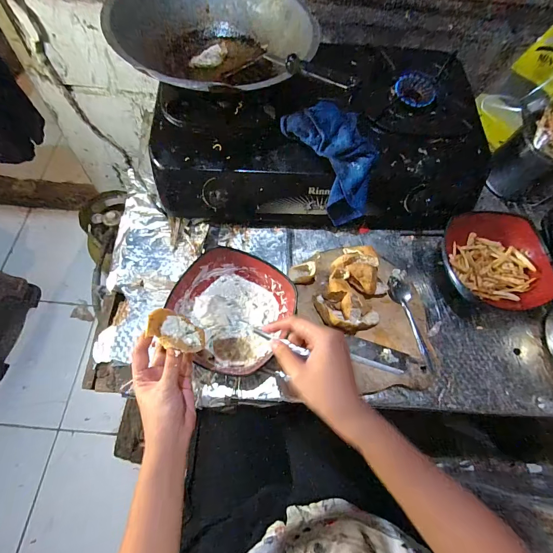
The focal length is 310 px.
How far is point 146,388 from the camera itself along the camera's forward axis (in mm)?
361

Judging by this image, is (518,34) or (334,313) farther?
(518,34)

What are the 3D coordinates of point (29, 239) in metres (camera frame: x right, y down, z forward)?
(-1.032, -0.153, 1.291)

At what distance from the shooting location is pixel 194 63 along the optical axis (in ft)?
1.71

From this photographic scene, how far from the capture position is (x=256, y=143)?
0.52 m

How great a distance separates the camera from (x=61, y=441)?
0.97 meters

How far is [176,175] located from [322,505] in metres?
0.56

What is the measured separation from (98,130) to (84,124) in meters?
0.04

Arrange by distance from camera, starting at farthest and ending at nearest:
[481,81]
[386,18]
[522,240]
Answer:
[481,81] → [386,18] → [522,240]

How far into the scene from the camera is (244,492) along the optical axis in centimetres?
48.0

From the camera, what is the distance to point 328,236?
589 mm

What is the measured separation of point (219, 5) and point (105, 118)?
0.53 meters

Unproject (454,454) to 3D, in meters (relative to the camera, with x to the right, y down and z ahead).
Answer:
(0.586, 0.588, 1.019)

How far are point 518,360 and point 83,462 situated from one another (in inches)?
47.00

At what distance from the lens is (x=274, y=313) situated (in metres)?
0.50

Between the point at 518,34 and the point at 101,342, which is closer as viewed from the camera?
the point at 101,342

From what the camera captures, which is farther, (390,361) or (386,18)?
(386,18)

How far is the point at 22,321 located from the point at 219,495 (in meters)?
1.04

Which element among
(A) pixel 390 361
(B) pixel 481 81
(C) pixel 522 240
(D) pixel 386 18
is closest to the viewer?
(A) pixel 390 361

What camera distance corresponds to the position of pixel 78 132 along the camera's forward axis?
941 mm

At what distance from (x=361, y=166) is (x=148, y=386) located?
1.447 ft

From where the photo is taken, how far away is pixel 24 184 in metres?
1.40

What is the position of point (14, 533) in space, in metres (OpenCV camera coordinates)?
(-0.745, 0.730, 0.880)
